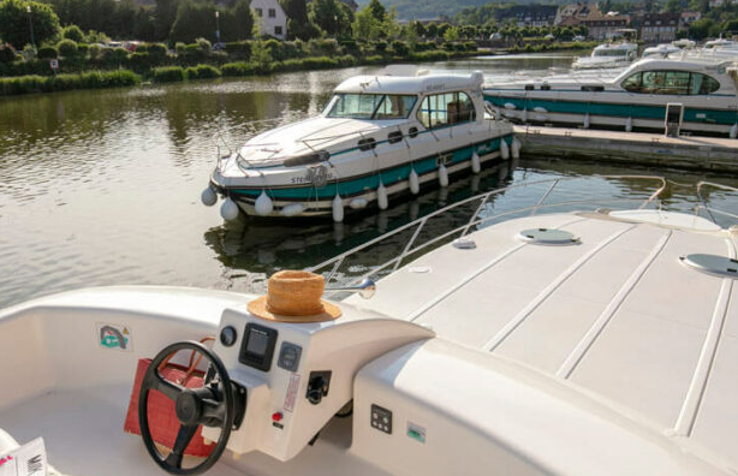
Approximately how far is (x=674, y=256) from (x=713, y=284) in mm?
602

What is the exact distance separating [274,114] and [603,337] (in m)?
25.1

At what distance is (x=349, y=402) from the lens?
10.4 feet

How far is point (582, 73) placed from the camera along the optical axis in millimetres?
24872

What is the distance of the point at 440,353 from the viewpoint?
3.07 m

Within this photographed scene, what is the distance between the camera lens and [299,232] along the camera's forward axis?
39.6ft

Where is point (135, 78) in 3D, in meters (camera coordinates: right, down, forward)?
(-16.58, -11.32, 42.15)

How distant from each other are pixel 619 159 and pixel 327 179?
33.7 feet

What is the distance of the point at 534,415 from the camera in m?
2.58

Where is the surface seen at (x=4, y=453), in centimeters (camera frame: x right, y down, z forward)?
(-174, 102, 285)

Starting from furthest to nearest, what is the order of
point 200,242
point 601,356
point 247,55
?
1. point 247,55
2. point 200,242
3. point 601,356

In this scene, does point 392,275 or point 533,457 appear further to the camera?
point 392,275

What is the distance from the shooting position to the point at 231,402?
2741 mm

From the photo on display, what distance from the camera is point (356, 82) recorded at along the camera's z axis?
14499 mm

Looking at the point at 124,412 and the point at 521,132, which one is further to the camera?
the point at 521,132

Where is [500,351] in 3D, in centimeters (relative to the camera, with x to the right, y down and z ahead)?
(84, 72, 390)

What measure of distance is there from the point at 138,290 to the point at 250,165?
26.4 ft

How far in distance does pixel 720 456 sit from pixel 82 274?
9611mm

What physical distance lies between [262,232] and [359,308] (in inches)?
361

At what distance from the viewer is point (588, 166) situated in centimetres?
1789

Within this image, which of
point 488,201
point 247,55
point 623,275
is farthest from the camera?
point 247,55

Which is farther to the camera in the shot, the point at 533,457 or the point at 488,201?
the point at 488,201

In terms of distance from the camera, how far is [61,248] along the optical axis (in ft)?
36.3
